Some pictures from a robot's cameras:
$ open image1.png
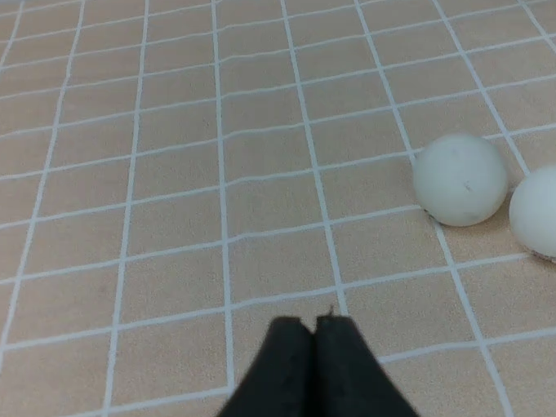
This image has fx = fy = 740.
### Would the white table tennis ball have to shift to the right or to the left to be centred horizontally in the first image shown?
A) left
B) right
A

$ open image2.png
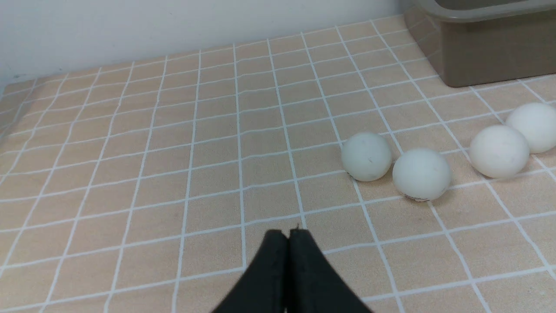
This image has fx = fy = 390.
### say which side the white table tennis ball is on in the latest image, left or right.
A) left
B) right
B

